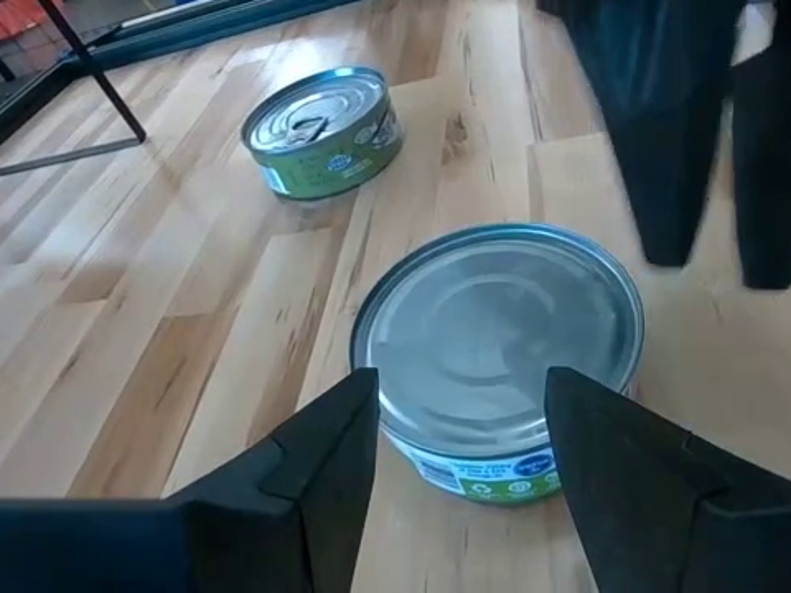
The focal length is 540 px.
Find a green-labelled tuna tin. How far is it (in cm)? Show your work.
Location: (323, 130)
Edges: (261, 166), (389, 102)
Apparent size = sqrt((389 - 261)^2 + (166 - 102)^2) = 143 px
Actual size ≈ 7.5 cm
Distance from the camera = focal length * actual size / apparent size = 540 * 7.5 / 143 = 28.3 cm
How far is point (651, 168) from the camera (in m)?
0.116
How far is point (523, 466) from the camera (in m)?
0.133
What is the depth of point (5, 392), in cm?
24.9
